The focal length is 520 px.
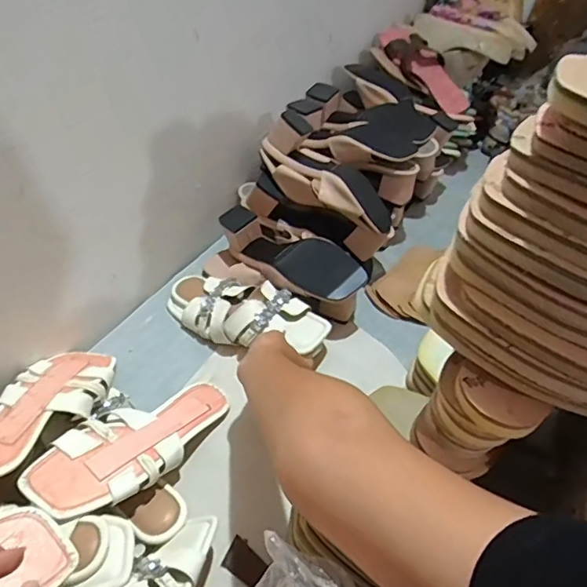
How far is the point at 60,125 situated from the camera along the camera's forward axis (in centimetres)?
50.7

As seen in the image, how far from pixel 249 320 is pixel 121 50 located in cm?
34.3

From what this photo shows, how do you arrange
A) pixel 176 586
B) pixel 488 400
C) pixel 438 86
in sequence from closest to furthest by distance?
pixel 488 400 → pixel 176 586 → pixel 438 86

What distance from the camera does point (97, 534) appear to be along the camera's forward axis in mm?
469

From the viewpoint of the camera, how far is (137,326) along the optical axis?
0.73 metres

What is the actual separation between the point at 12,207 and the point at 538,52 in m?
1.58

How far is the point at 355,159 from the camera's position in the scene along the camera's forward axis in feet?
2.75

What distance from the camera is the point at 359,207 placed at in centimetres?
76.5

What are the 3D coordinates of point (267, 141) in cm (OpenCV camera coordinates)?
(-4.1, -23.8, 81.5)

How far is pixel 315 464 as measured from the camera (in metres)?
0.31

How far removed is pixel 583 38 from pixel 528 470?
4.753 ft

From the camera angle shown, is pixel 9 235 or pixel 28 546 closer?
pixel 28 546

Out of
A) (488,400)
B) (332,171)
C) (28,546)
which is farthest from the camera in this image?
(332,171)

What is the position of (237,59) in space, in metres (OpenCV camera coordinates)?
(-0.081, -0.338, 0.750)

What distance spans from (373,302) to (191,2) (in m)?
0.48

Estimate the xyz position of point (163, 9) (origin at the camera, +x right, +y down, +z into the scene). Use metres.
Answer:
(-0.140, -0.306, 0.560)

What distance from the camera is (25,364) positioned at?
603mm

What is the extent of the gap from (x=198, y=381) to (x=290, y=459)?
0.35 metres

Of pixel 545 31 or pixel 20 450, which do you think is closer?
pixel 20 450

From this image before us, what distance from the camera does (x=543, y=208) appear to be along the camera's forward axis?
249mm

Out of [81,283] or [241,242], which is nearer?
[81,283]

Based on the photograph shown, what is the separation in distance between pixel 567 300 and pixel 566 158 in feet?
0.21

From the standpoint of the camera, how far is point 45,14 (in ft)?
1.47
